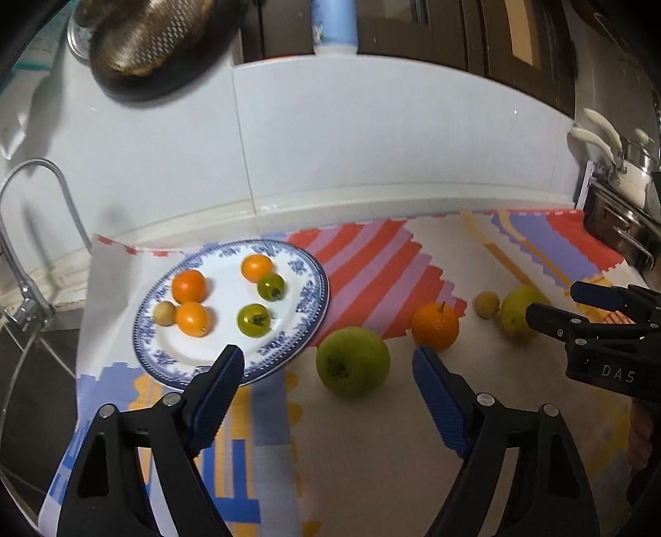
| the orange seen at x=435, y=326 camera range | 0.18m |
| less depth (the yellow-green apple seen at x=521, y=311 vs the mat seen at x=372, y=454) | The mat |
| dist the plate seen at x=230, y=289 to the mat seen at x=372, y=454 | 0.22m |
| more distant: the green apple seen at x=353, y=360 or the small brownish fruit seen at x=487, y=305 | The small brownish fruit |
